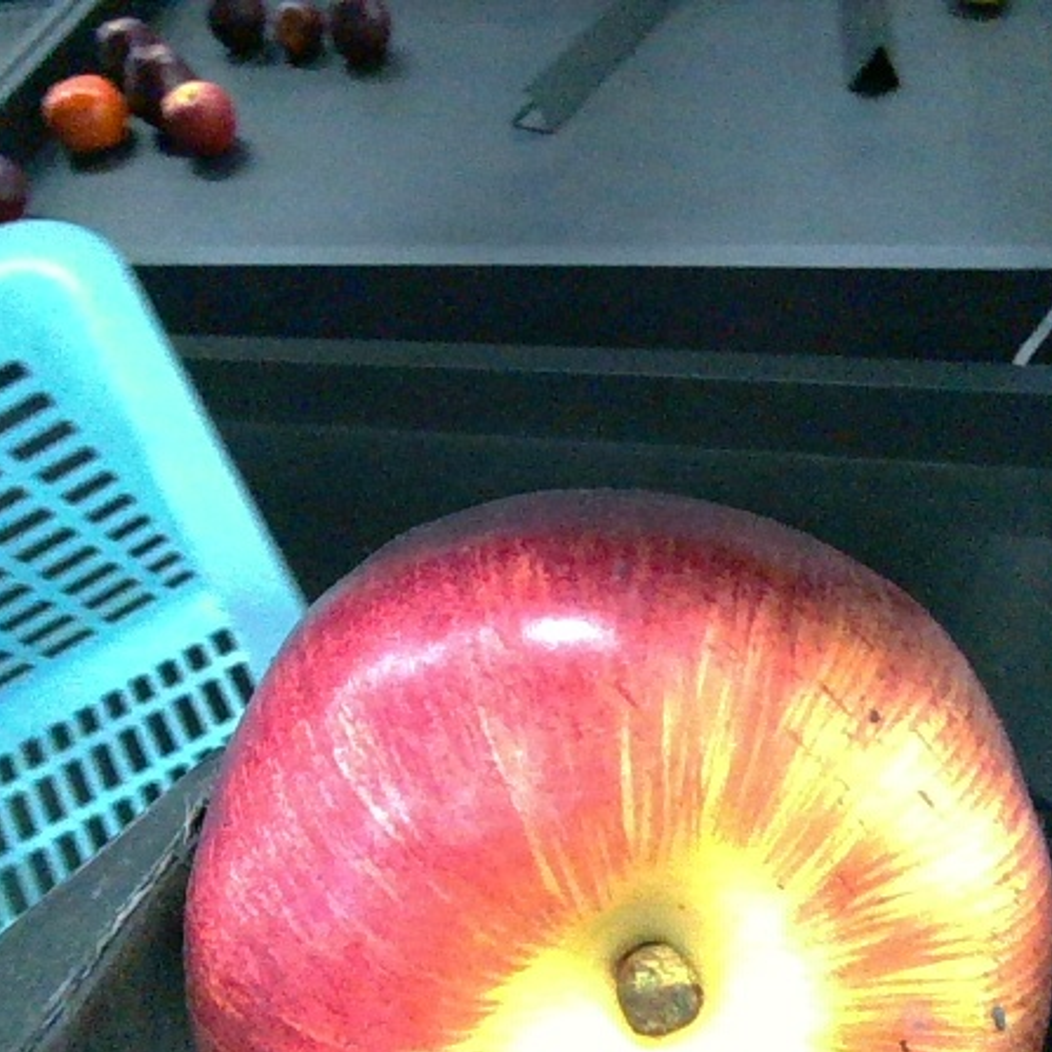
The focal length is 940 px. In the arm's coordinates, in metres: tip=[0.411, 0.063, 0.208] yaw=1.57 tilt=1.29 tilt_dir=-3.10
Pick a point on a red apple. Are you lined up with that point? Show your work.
Red apple: pixel (627, 824)
Spot straight below the gripper: (596, 786)
Error right in the image: about 0.003 m
Error up in the image: about -0.023 m
Image right, in the arm's axes = (cos(yaw), sin(yaw)) = (cos(1.57), sin(1.57)) = (0.001, 1.000)
Image up, in the arm's axes = (-sin(yaw), cos(yaw)) = (-1.000, 0.001)
Move = error right * image right + error up * image up = 0.003 * (0.001, 1.000) + (-0.023) * (-1.000, 0.001) = (0.023, 0.003) m
Goal = tip + move = (0.411, 0.063) + (0.023, 0.003) = (0.434, 0.066) m
Length of the move = sqrt(0.023^2 + 0.003^2) = 0.023 m
Lined up (within 0.02 m)? 0.023 >= 0.02, so no
